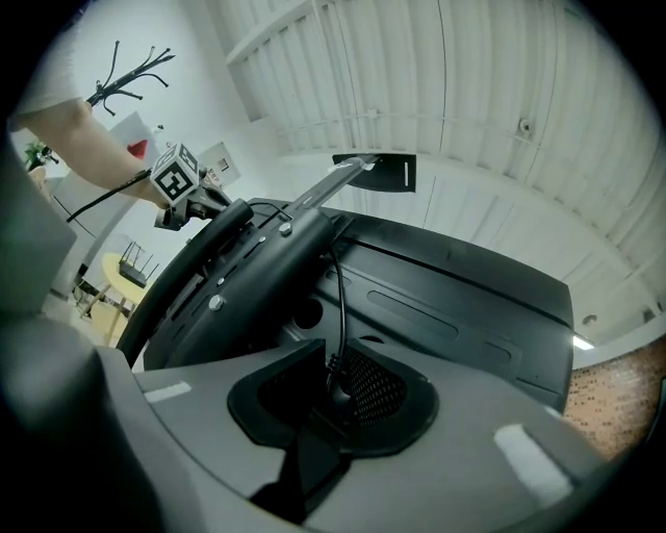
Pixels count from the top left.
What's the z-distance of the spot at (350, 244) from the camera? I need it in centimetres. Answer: 31.2 cm
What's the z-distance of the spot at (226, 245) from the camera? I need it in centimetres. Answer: 26.8 cm
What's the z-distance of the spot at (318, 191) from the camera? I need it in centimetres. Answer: 28.9 cm
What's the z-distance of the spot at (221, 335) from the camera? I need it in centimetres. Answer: 11.5 cm
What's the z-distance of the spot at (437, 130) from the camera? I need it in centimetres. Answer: 86.8 cm
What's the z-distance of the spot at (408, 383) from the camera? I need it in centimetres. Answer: 5.4 cm
